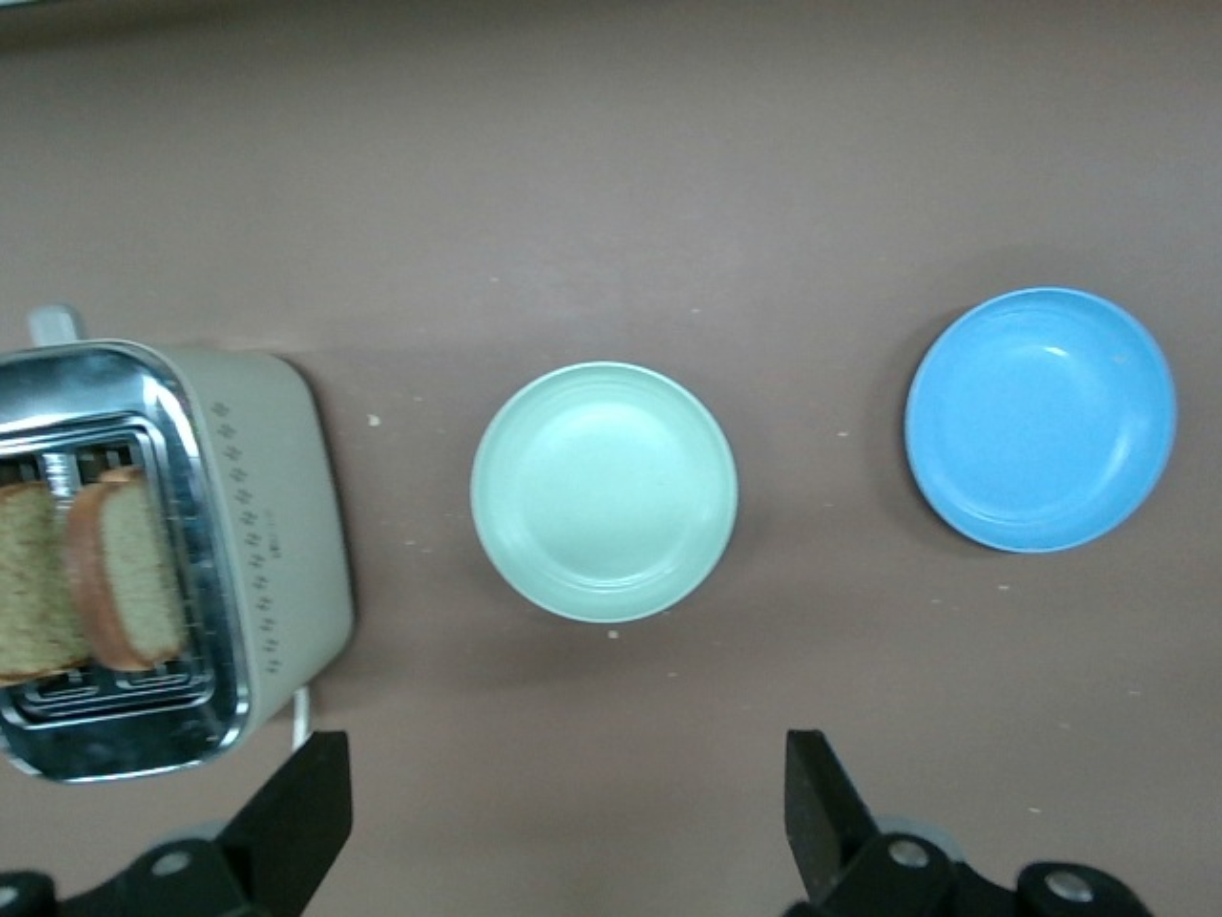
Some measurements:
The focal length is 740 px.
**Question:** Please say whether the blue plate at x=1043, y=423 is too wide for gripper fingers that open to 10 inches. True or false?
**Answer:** False

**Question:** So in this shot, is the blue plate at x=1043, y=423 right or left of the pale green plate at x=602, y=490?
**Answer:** Right

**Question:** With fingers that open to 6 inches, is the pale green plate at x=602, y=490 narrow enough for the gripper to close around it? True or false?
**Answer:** False

